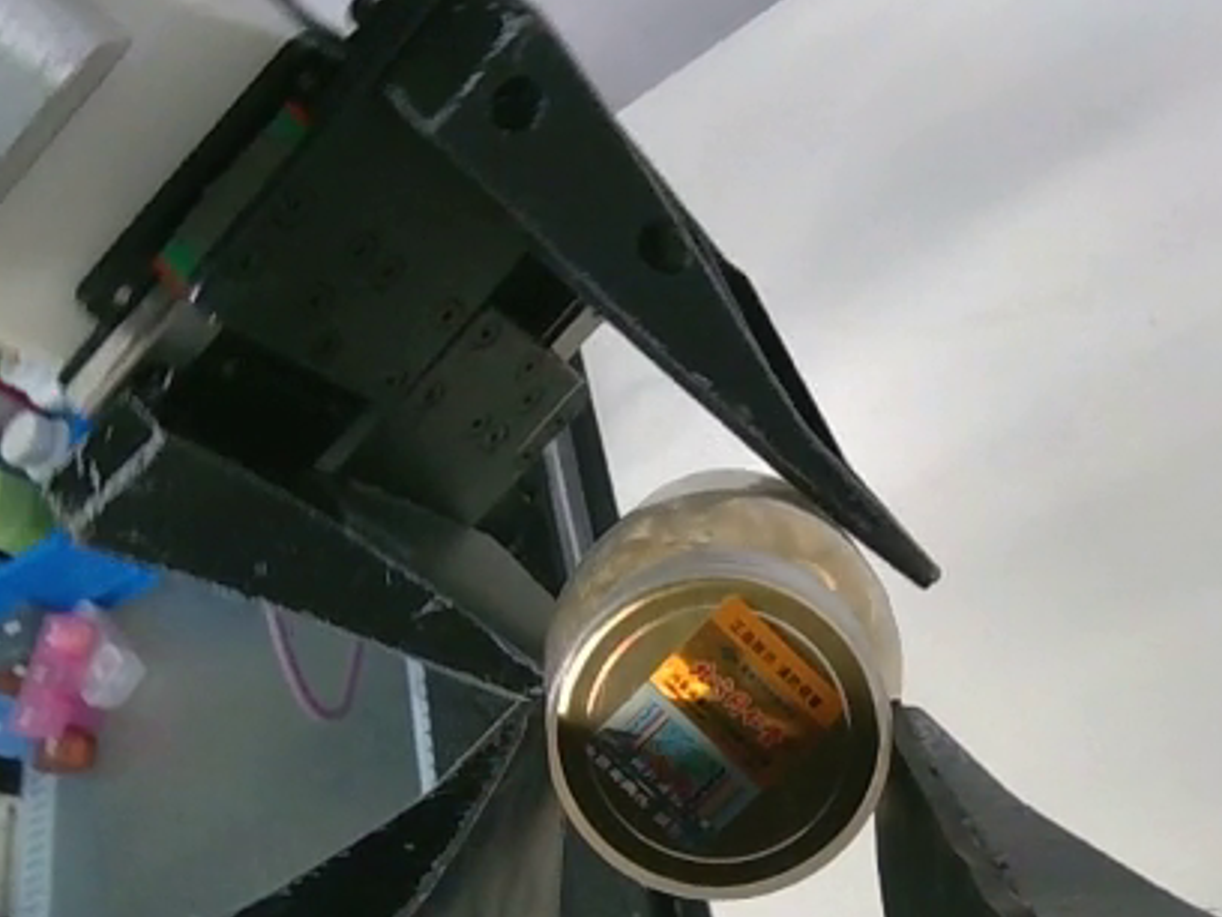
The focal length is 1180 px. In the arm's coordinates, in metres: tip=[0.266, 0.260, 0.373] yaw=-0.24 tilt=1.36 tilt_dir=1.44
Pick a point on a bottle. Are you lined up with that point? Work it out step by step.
Bottle: pixel (726, 645)
Where the gripper would land, going straight down: (726, 727)
Error right in the image ≈ 0.009 m
Error up in the image ≈ 0.003 m
Image right, in the arm's axes = (cos(yaw), sin(yaw)) = (cos(-0.24), sin(-0.24)) = (0.971, -0.238)
Image up, in the arm's axes = (-sin(yaw), cos(yaw)) = (0.238, 0.971)
Move = error right · image right + error up · image up = 0.009 · (0.971, -0.238) + 0.003 · (0.238, 0.971) = (0.009, 0.001) m
Target = tip + move = (0.266, 0.260) + (0.009, 0.001) = (0.275, 0.261) m
Distance to move = √(0.009² + 0.001²) = 0.009 m
Lined up (within 0.02 m)? 0.009 < 0.02, so yes
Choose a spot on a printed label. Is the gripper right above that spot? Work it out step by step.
Printed label: pixel (738, 705)
Where the gripper would land, going straight down: (726, 727)
Error right in the image ≈ 0.009 m
Error up in the image ≈ -0.003 m
Image right, in the arm's axes = (cos(yaw), sin(yaw)) = (cos(-0.24), sin(-0.24)) = (0.971, -0.238)
Image up, in the arm's axes = (-sin(yaw), cos(yaw)) = (0.238, 0.971)
Move = error right · image right + error up · image up = 0.009 · (0.971, -0.238) + (-0.003) · (0.238, 0.971) = (0.008, -0.005) m
Target = tip + move = (0.266, 0.260) + (0.008, -0.005) = (0.274, 0.255) m
Distance to move = √(0.008² + (-0.005)²) = 0.009 m
Lined up (within 0.02 m)? 0.009 < 0.02, so yes
